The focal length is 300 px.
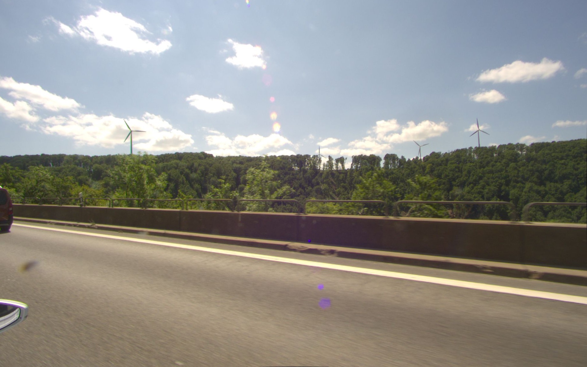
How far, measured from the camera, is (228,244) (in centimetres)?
869

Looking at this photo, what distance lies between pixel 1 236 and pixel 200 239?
7505mm

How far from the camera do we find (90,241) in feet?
30.9

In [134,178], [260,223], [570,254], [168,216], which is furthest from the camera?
[134,178]

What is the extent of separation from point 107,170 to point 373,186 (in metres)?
22.5

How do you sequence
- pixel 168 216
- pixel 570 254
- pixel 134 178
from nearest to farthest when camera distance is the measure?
pixel 570 254, pixel 168 216, pixel 134 178

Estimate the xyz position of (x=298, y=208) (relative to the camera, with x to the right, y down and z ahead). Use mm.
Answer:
(125, 520, 8470)

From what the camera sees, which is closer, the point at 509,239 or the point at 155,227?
the point at 509,239

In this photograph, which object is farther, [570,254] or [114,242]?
[114,242]

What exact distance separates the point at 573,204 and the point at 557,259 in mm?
1011

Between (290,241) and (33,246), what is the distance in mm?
7373

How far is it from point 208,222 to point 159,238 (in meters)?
1.64

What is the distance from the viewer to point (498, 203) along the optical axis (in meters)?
6.09

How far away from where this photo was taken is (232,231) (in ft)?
31.4

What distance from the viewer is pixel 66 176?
117 ft

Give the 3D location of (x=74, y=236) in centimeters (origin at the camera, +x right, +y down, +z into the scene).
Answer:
(-776, 160, 1060)

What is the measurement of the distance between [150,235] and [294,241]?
5.44 meters

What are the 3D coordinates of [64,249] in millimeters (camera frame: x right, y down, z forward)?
(-6130, 1561, 8026)

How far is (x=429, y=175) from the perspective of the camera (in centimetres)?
1435

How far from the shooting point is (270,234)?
8.78 metres

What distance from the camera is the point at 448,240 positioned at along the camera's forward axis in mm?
6358

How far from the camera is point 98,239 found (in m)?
9.71

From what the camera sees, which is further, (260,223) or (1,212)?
(1,212)
